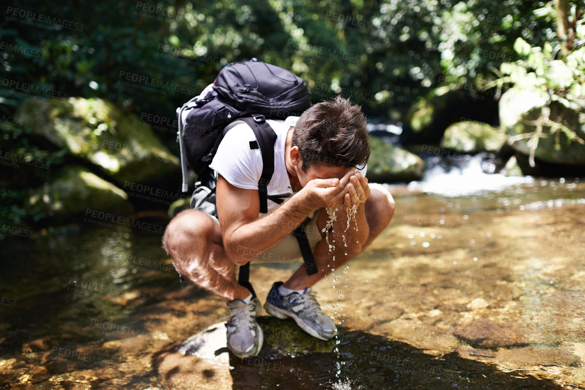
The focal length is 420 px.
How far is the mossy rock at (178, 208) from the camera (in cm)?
533.6
